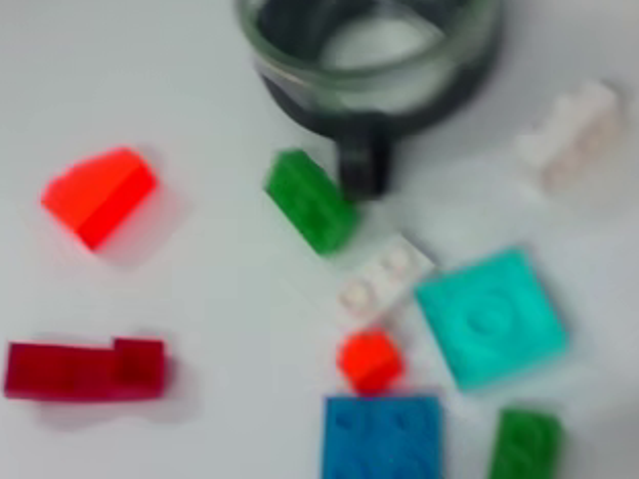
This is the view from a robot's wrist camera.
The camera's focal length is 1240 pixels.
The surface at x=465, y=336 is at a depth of 34.3 cm.
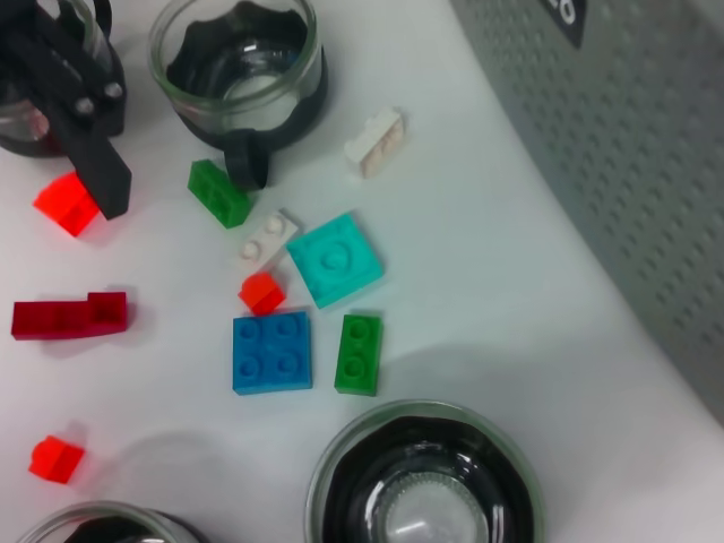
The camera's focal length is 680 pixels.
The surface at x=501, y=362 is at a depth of 27.6 cm.
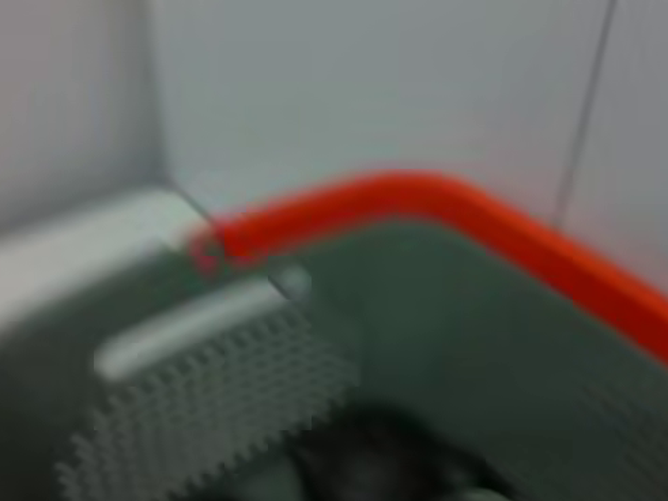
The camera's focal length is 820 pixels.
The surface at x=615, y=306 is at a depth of 34.5 cm.
